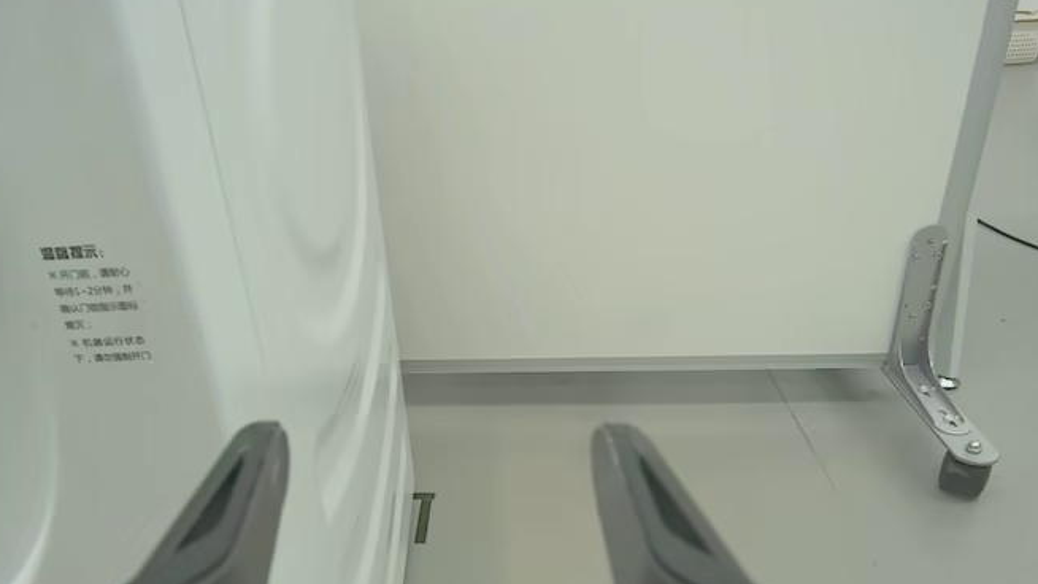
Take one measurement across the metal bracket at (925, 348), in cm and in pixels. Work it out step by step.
True size ≈ 22.7 cm
Edge pixels: (906, 259), (949, 454)
Apparent size = √((949 − 906)² + (454 − 259)²) = 200 px
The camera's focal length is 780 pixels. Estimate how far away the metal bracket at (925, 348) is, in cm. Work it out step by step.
Depth = focal length × true size / apparent size = 780 × 22.7 / 200 = 88.5 cm
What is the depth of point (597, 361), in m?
0.970
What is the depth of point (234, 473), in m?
0.094
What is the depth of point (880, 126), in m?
0.800
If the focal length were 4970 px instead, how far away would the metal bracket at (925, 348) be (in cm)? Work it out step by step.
Depth = focal length × true size / apparent size = 4970 × 22.7 / 200 = 564.1 cm
